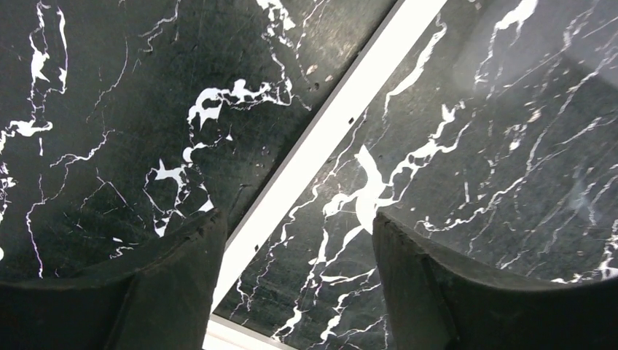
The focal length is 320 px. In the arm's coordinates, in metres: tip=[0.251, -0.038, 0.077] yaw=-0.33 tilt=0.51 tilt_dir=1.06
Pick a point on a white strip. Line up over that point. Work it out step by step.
White strip: pixel (410, 16)
Going straight down, the gripper lands at: (290, 170)
Gap right in the image: about 0.069 m
Gap up in the image: about 0.091 m
Image right, in the arm's axes = (cos(yaw), sin(yaw)) = (cos(-0.33), sin(-0.33)) = (0.946, -0.324)
Image up, in the arm's axes = (-sin(yaw), cos(yaw)) = (0.324, 0.946)
Move = gap right * image right + gap up * image up = 0.069 * (0.946, -0.324) + 0.091 * (0.324, 0.946) = (0.095, 0.064) m
New position = tip + move = (0.251, -0.038) + (0.095, 0.064) = (0.346, 0.026) m
Distance to move = sqrt(0.095^2 + 0.064^2) = 0.115 m
Lined up before moving (within 0.02 m)? 0.115 >= 0.02, so no
